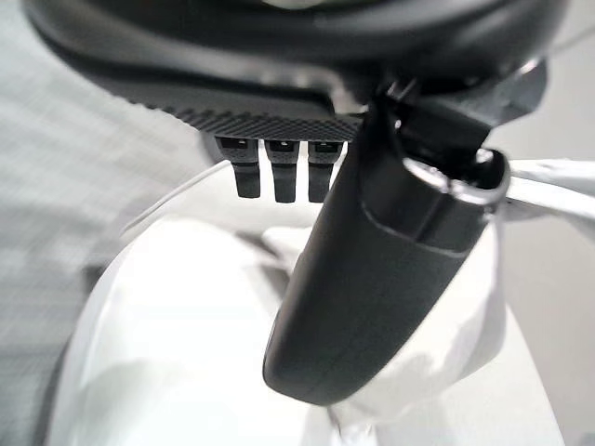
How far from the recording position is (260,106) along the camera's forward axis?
0.062 m

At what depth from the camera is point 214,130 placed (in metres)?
0.078

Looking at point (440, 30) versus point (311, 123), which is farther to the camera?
point (311, 123)

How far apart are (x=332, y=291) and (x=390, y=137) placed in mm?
41

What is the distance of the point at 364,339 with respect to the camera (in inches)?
3.19

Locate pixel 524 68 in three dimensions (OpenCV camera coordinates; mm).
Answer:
(39, -30, 51)

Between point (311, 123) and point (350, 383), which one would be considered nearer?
point (311, 123)

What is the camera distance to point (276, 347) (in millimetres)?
99

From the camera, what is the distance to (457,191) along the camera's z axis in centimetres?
5.5

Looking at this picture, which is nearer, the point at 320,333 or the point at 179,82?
the point at 179,82

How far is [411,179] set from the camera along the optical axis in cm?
5.5

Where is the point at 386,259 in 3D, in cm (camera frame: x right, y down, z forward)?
(1.7, 0.6, 6.5)

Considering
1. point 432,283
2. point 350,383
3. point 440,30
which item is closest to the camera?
point 440,30

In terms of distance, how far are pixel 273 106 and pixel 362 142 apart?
21 mm

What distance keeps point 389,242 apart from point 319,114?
33 millimetres

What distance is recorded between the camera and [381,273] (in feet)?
0.222

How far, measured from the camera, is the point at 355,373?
92mm

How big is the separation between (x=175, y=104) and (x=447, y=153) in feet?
0.197

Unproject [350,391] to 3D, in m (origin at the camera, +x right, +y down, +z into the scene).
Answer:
(0.014, 0.056, 0.099)

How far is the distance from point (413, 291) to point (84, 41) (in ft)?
0.272

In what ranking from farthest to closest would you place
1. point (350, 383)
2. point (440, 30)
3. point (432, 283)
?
1. point (350, 383)
2. point (432, 283)
3. point (440, 30)

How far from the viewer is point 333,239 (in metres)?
0.069
